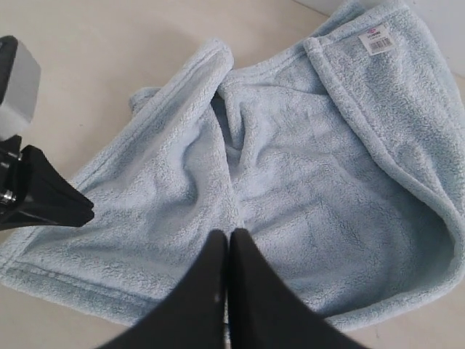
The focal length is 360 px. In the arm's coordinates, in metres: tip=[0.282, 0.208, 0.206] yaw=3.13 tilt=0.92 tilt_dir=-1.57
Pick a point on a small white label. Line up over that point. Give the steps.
Small white label: pixel (378, 38)
Where the gripper would land: (230, 334)
Offset right in the picture ≈ 0.171 m
Offset up in the picture ≈ 0.310 m
Picture right, in the arm's axes = (cos(yaw), sin(yaw)) = (cos(3.13), sin(3.13)) = (-1.000, 0.012)
Picture up, in the arm's axes = (-sin(yaw), cos(yaw)) = (-0.012, -1.000)
Move = offset right * picture right + offset up * picture up = 0.171 * (-1.000, 0.012) + 0.310 * (-0.012, -1.000) = (-0.175, -0.308) m
Target = tip + move = (0.282, 0.208) + (-0.175, -0.308) = (0.107, -0.100) m
Length of the move = sqrt((-0.175)^2 + (-0.308)^2) = 0.354 m
Already lined up (within 0.02 m)? 0.354 >= 0.02, so no
